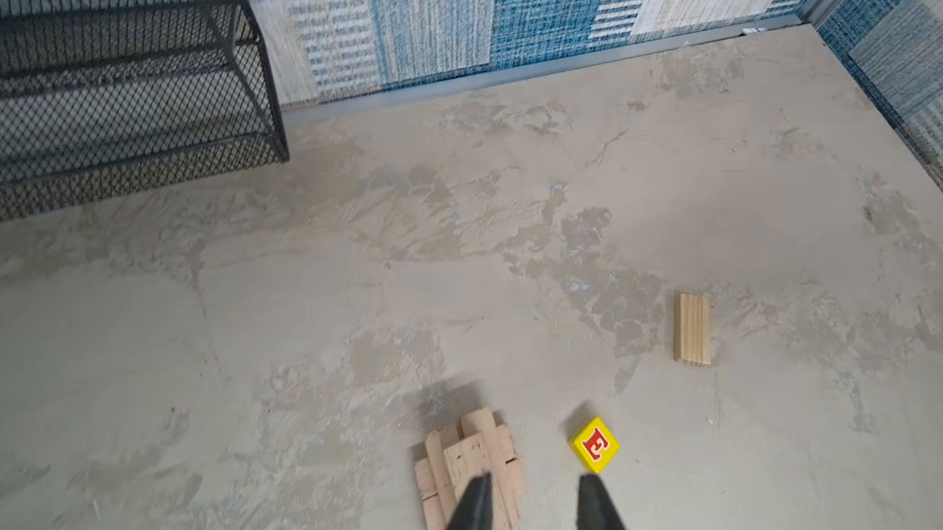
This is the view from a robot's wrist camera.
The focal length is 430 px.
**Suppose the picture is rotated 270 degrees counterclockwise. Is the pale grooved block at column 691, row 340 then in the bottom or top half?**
bottom

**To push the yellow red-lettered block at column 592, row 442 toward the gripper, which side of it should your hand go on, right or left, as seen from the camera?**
right

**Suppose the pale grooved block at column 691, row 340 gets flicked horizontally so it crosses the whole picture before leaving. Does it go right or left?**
left

